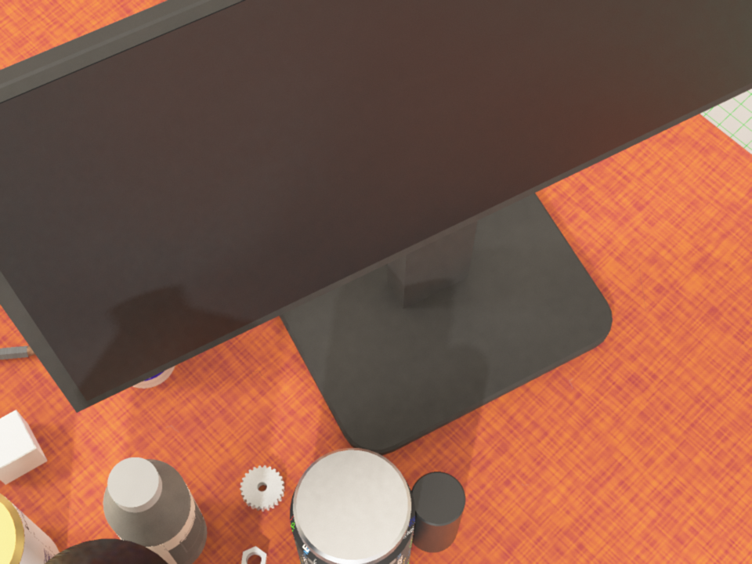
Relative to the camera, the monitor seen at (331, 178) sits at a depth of 651mm.
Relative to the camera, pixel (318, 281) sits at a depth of 756mm.
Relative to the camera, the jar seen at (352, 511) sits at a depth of 712mm.
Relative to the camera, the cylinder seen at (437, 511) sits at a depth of 766mm.
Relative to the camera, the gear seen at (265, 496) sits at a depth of 845mm.
